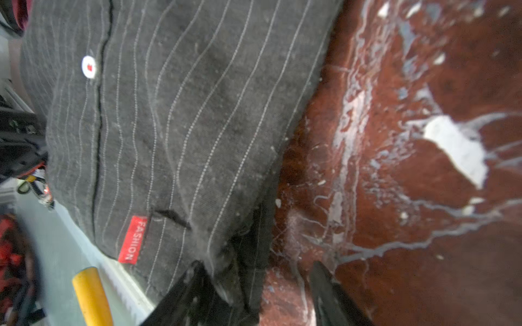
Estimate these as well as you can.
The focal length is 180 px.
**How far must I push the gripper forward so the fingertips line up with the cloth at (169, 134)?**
Still 2.1 cm.

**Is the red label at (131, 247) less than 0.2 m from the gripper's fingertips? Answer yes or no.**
yes

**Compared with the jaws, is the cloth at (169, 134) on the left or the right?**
Easy: left.

